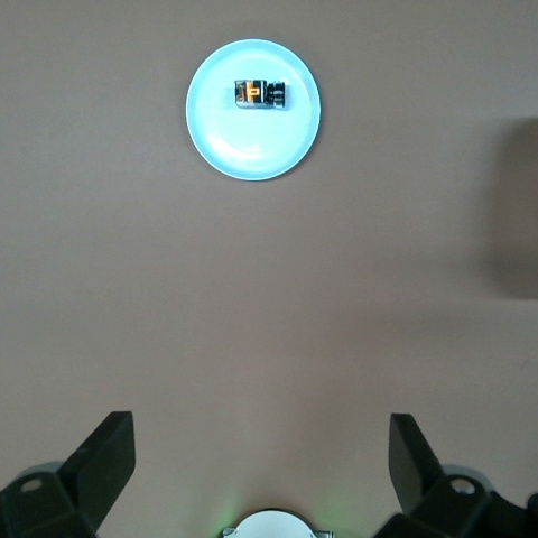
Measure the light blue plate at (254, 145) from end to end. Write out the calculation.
Physical span ≈ 18.5 cm
Edges: (253, 39), (253, 179)
Span in pixels = 179 - 39 = 140 px
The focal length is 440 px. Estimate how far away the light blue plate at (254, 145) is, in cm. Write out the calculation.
Distance from the camera = focal length · physical span / span in pixels = 440 · 18.5 / 140 = 58.1 cm
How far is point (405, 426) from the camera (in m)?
0.14
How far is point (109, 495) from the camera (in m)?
0.13
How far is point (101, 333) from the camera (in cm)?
68.0
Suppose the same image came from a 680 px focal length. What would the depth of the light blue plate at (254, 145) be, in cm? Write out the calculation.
Distance from the camera = focal length · physical span / span in pixels = 680 · 18.5 / 140 = 89.9 cm
